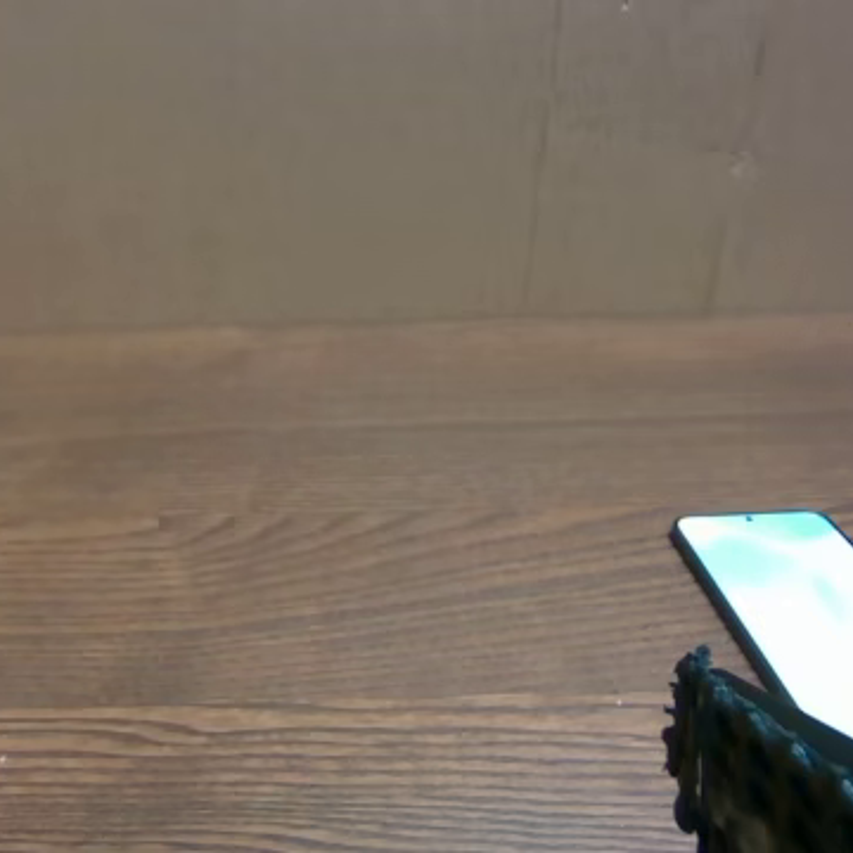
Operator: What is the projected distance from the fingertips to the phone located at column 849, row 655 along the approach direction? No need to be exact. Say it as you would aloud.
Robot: One hundred fifty-nine millimetres.
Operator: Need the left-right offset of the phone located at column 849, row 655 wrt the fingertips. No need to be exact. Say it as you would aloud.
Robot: Two hundred eleven millimetres right.
